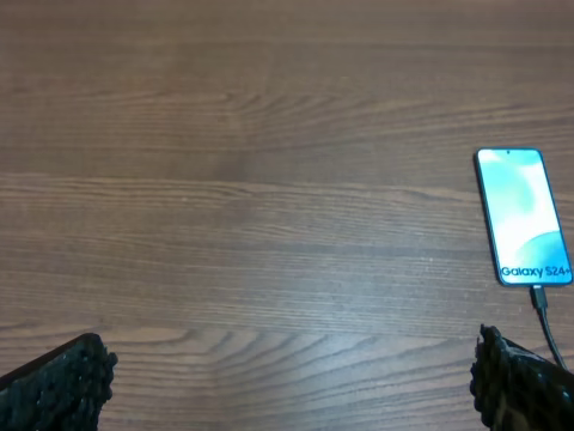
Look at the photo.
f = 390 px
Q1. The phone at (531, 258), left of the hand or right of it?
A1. right

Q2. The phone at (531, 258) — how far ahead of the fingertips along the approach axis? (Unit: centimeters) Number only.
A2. 26.9

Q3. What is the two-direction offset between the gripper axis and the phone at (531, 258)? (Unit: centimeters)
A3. 24.5 to the right and 14.2 down

